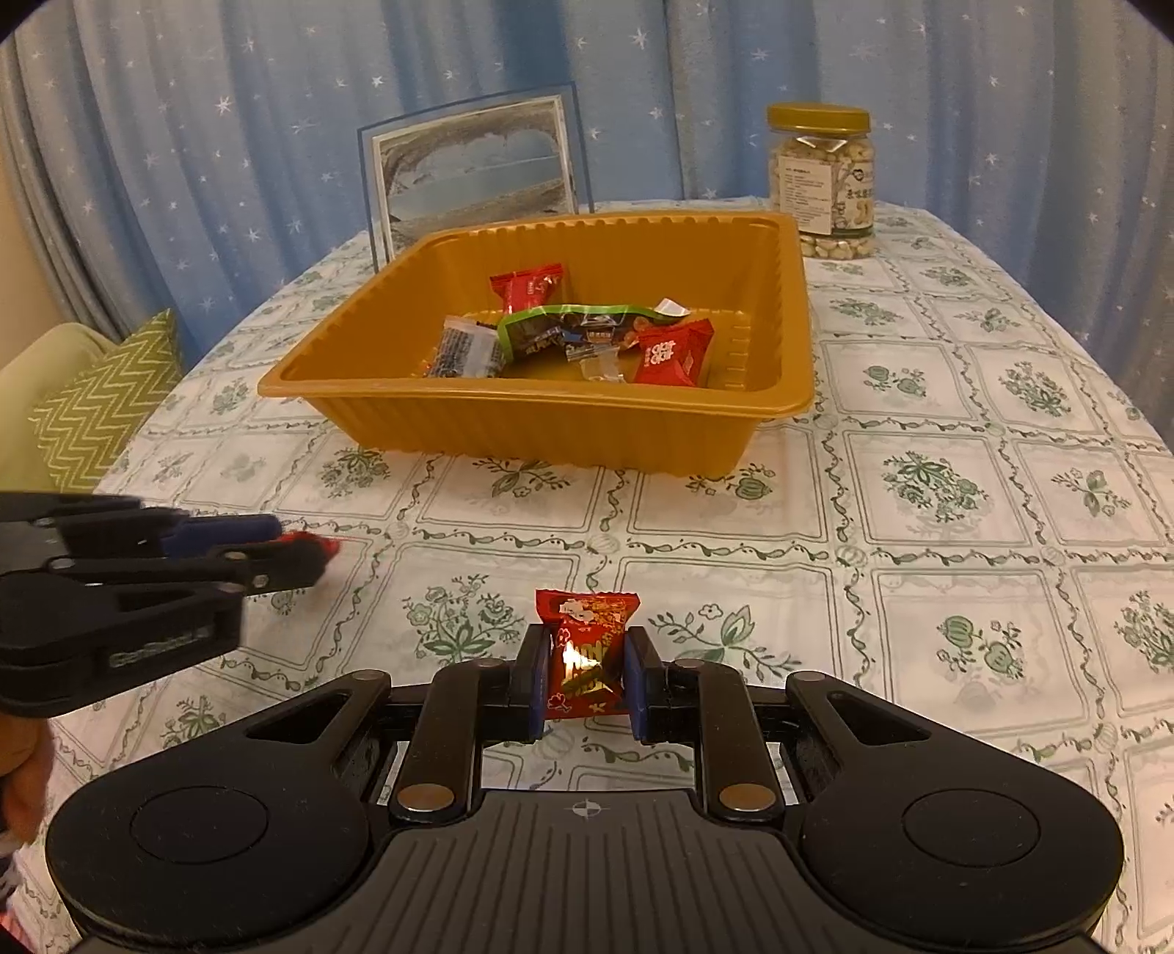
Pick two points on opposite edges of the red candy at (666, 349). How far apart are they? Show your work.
Real size ≈ 3.3 cm
Edge pixels: (642, 348), (705, 353)
Apparent size = √((705 − 642)² + (353 − 348)²) = 63 px
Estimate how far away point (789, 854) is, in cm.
4.8
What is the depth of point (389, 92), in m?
0.574
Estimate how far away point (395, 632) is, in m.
0.205
